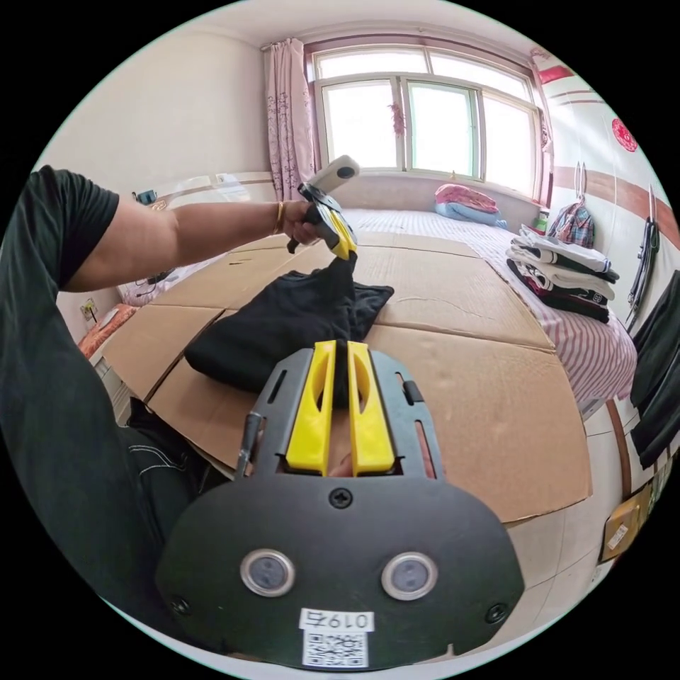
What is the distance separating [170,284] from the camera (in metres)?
0.87

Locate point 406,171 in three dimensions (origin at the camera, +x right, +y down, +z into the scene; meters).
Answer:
(0.999, -2.659, 2.257)

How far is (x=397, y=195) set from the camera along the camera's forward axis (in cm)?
242.4

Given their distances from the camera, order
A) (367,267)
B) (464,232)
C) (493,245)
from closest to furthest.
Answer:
(367,267) → (493,245) → (464,232)

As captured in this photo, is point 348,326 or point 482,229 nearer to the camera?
point 348,326

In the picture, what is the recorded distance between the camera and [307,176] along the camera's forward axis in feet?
7.77

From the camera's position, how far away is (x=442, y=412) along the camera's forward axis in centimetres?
26.1

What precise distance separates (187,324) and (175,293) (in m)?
0.43

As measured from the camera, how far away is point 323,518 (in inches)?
1.55

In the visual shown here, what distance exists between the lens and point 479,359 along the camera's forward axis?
1.064 feet

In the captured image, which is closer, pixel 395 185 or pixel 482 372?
pixel 482 372

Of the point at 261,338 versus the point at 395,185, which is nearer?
the point at 261,338

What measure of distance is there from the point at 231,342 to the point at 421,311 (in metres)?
0.41

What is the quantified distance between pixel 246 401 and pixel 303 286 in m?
0.34

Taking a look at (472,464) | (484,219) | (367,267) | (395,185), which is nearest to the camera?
(472,464)

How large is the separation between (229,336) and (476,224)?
2.58m

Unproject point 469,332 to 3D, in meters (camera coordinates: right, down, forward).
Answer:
(0.278, -0.027, 0.381)

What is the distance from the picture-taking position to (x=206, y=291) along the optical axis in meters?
0.67

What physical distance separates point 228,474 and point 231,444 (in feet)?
0.15

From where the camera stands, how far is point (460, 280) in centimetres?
58.2

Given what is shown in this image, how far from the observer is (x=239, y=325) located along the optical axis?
13.37 inches

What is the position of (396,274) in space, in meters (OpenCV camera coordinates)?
(0.182, -0.234, 0.623)

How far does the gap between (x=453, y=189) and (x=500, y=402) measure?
9.004 feet
